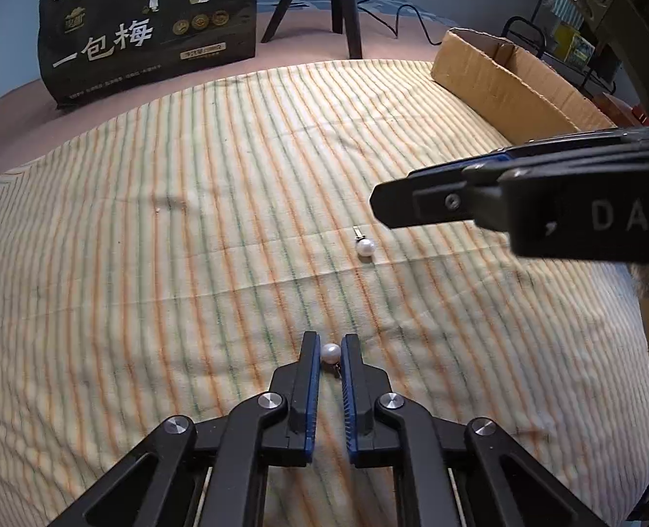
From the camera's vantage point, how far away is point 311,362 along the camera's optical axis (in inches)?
3.86

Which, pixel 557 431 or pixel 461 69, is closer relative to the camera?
pixel 557 431

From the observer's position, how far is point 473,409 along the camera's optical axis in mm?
113

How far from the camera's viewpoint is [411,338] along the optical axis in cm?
12.7

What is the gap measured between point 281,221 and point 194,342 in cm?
7.2

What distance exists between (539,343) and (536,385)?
0.96 inches

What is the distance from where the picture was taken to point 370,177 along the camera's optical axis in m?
0.172

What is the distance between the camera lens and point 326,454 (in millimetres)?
102

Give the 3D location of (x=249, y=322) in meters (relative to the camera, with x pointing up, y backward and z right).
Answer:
(-0.025, -0.124, -0.032)

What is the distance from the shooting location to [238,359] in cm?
11.6

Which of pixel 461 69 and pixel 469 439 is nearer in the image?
pixel 469 439

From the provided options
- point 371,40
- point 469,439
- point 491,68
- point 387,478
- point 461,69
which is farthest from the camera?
point 371,40

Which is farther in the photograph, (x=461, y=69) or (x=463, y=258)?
(x=461, y=69)

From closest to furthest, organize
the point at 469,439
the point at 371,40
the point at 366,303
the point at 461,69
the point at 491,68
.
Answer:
the point at 469,439
the point at 366,303
the point at 491,68
the point at 461,69
the point at 371,40

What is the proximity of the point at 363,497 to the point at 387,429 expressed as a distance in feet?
0.177

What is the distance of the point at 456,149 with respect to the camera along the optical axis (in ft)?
0.664

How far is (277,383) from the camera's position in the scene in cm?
9.2

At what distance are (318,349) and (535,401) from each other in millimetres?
118

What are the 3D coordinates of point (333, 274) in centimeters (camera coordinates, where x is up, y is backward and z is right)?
(-0.5, -13.9, 0.4)

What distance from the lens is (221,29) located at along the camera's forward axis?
21.6cm

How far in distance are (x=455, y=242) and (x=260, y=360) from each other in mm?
118

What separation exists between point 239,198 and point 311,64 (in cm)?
17.8

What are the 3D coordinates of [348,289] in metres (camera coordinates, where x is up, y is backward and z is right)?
(-0.012, -0.136, 0.011)
